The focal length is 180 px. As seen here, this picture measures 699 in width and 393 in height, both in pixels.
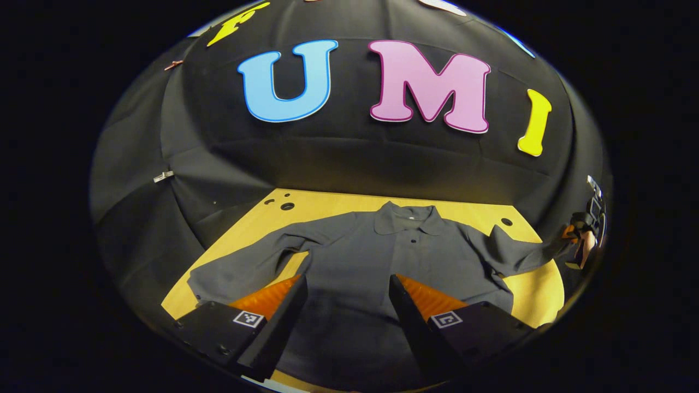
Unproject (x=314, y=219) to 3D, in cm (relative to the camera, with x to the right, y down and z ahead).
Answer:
(-11.4, 6.6, 55.8)

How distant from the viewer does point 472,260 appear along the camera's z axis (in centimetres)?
34.4

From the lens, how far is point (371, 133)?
470 millimetres

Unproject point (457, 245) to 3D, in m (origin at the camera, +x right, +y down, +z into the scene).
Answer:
(0.300, 0.140, 0.404)

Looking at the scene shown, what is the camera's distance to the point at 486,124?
0.345m

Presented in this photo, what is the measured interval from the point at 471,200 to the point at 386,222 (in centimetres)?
38.3

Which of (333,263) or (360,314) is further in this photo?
(333,263)

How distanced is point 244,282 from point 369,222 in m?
0.396

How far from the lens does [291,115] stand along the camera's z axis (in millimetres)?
453

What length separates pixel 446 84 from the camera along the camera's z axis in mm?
306

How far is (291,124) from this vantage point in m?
0.480

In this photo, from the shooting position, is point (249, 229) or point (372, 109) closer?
point (372, 109)

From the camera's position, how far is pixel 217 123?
0.487 metres

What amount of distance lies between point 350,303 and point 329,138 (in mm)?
499

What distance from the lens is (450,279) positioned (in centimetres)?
30.7

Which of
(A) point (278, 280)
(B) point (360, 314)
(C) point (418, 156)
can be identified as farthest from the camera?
(C) point (418, 156)

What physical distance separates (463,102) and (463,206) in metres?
0.439

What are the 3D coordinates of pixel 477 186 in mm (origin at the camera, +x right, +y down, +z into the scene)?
(473, -63, 519)

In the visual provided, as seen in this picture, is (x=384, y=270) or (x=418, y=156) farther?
(x=418, y=156)

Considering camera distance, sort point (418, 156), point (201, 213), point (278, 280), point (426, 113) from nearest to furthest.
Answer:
1. point (278, 280)
2. point (426, 113)
3. point (418, 156)
4. point (201, 213)

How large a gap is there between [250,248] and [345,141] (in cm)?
44.8

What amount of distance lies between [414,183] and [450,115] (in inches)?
11.59

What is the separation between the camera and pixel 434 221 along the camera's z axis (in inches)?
19.92
